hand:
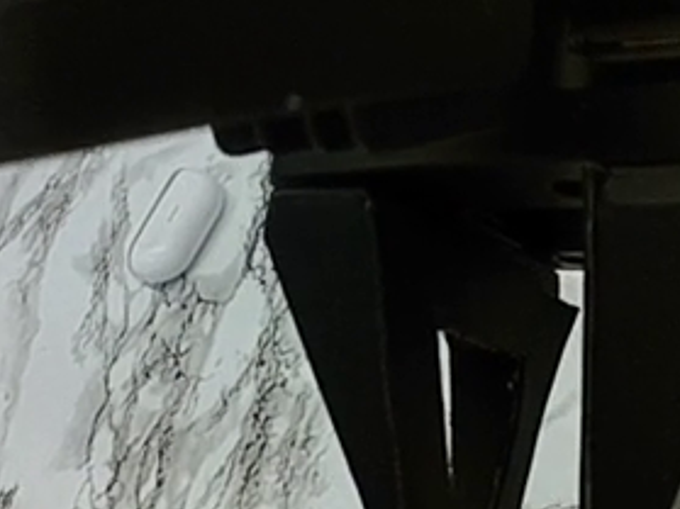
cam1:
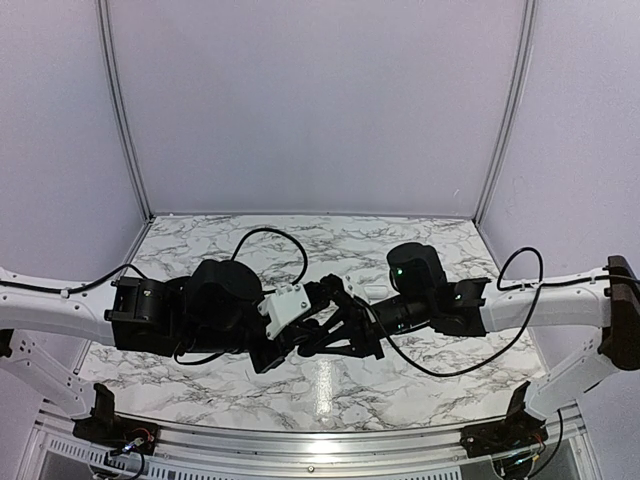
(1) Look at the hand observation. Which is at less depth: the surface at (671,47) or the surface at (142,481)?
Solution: The surface at (671,47).
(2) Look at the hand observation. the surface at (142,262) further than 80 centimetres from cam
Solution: No.
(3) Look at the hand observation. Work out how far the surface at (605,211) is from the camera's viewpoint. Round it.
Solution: 9 centimetres.
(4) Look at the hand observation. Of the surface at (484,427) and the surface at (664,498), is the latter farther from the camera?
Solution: No.
